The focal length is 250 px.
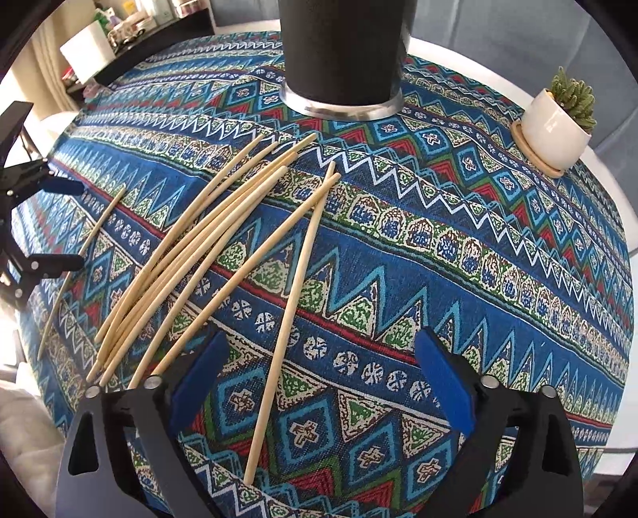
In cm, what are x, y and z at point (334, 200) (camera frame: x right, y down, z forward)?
(1.0, -3.9, 14.4)

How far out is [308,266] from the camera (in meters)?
0.130

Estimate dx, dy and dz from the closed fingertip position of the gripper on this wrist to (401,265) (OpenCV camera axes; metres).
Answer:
(0.044, -0.036, 0.000)

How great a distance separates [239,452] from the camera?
0.095 meters

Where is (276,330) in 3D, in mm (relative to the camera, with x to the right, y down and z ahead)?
(-21, 33, 118)

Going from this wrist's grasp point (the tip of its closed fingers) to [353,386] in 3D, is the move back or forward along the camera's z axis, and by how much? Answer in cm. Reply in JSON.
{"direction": "back", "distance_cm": 2.1}

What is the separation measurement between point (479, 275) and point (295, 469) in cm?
15.0

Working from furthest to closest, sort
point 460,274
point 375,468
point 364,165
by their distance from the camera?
point 364,165, point 460,274, point 375,468

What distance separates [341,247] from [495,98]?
312mm

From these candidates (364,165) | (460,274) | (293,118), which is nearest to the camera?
(460,274)

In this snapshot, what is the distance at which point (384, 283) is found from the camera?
0.415ft

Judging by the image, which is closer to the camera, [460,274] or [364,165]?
[460,274]

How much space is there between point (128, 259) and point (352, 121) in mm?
200

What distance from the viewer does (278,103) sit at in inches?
7.31

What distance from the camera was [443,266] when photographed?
5.06 inches

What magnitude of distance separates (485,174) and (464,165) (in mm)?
20

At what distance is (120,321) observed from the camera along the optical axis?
0.381 feet

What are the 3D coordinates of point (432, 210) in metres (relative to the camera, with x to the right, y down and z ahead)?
(0.072, -0.034, 0.141)

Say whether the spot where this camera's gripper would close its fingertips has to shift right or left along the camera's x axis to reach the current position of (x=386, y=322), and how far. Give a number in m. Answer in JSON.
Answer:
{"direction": "right", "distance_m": 0.034}

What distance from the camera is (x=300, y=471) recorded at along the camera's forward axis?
92 mm

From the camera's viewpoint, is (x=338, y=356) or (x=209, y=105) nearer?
(x=338, y=356)

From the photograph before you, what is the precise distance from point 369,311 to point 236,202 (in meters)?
0.100

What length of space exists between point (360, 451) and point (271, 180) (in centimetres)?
15.9

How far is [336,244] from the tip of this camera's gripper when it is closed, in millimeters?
49

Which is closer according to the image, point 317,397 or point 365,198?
point 317,397

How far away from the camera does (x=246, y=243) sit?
136 millimetres

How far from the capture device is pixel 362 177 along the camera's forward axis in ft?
0.492
